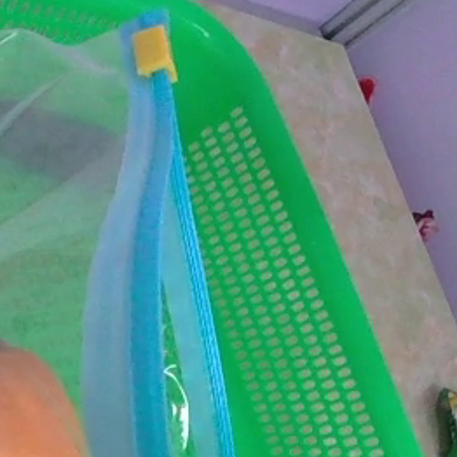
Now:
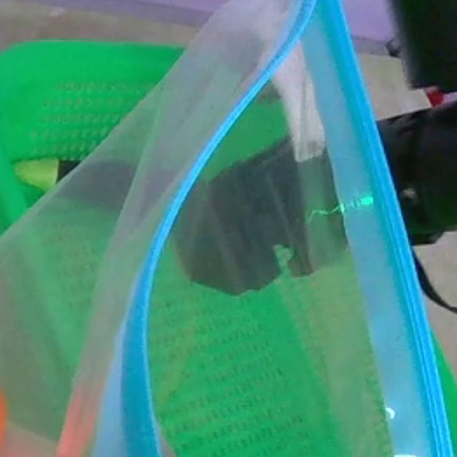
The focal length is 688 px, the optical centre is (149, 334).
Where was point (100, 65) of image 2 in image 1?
out of view
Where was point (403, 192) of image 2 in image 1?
moved
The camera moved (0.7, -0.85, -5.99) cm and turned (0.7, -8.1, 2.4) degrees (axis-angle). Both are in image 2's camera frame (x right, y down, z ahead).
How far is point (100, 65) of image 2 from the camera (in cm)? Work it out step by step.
Same point in image 1: out of view, so can't triangulate
Depth by eye ≈ 39.2 cm
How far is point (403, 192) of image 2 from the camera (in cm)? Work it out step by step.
Same point in image 1: it moved, so can't triangulate
Depth by eye ≈ 29.9 cm
